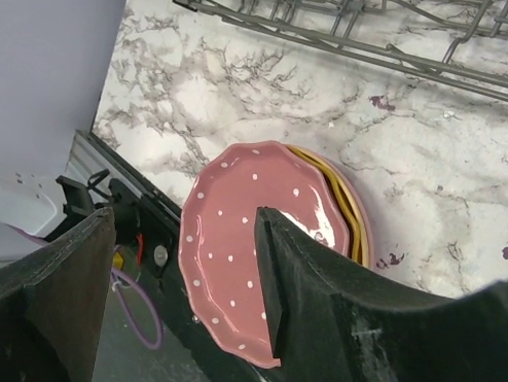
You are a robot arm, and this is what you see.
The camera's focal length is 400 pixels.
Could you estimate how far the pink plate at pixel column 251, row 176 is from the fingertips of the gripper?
245 mm
